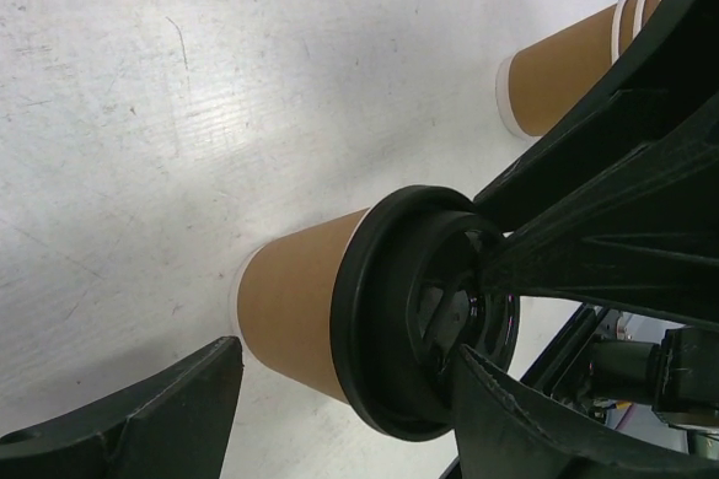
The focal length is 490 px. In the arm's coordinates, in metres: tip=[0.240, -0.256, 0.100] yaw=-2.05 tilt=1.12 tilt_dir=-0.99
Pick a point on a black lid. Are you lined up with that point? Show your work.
Black lid: at (392, 322)
Going straight down, the gripper lands at: (342, 352)
Error right in the picture: about -0.001 m
Error up in the picture: about 0.010 m
Picture right, in the arm's axes = (cos(yaw), sin(yaw)) = (cos(-2.05), sin(-2.05)) = (-0.461, -0.887)
Picture up, in the arm's axes = (-sin(yaw), cos(yaw)) = (0.887, -0.461)
Move = error right * picture right + error up * picture up = -0.001 * (-0.461, -0.887) + 0.010 * (0.887, -0.461) = (0.009, -0.004) m
Target = tip + move = (0.240, -0.256) + (0.009, -0.004) = (0.249, -0.260) m
Length of the move = sqrt(0.009^2 + (-0.004)^2) = 0.010 m
Lined up (within 0.02 m)? 0.010 < 0.02, so yes
